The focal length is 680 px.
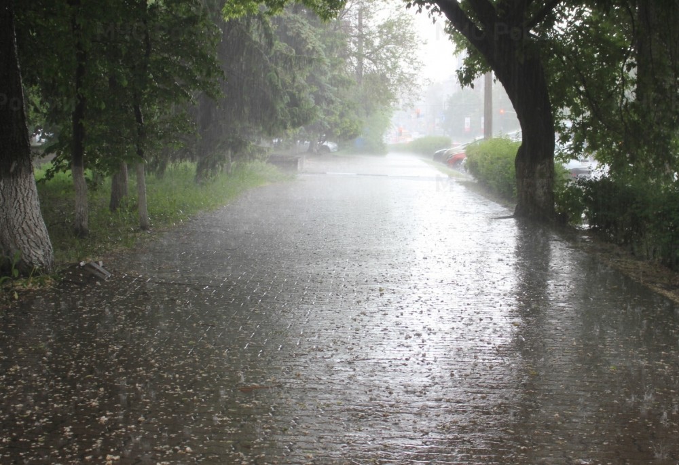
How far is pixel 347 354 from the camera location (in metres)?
6.06

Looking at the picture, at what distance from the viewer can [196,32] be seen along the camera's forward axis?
1126 centimetres

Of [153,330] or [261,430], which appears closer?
[261,430]

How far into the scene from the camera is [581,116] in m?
14.1

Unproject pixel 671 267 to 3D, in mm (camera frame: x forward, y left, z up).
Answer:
(9258, -4547, -484)

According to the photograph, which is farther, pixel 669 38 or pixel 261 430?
pixel 669 38

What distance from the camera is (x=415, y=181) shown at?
89.4ft

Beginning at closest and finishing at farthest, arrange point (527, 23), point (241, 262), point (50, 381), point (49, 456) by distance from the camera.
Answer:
1. point (49, 456)
2. point (50, 381)
3. point (241, 262)
4. point (527, 23)

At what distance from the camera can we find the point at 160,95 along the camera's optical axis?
11.2 metres

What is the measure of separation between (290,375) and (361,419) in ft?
3.27

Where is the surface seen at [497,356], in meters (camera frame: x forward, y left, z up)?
(5.98, -1.40, -1.10)

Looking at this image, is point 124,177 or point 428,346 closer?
point 428,346

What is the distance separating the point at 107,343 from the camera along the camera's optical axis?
629cm

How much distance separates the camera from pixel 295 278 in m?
9.07

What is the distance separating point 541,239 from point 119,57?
7.95 metres

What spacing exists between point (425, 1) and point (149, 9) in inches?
226

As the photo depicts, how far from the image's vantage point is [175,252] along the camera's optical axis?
1072 cm

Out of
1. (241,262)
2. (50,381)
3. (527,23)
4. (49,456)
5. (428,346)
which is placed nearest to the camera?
(49,456)

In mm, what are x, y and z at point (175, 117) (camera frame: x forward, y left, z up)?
(11773, 2859, 2001)

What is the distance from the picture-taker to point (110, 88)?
11.3 meters

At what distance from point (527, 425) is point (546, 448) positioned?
327mm

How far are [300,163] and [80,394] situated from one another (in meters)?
29.9

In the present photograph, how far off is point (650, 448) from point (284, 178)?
78.2 feet
